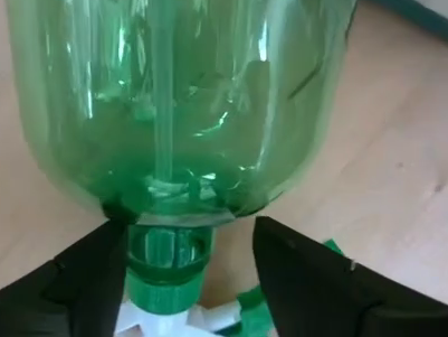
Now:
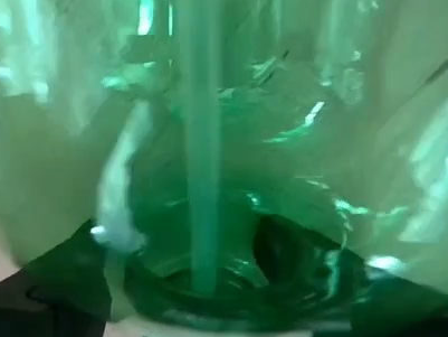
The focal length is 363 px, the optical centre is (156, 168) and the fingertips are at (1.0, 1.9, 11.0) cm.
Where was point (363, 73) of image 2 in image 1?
[249, 95]
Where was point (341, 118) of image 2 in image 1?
[237, 120]
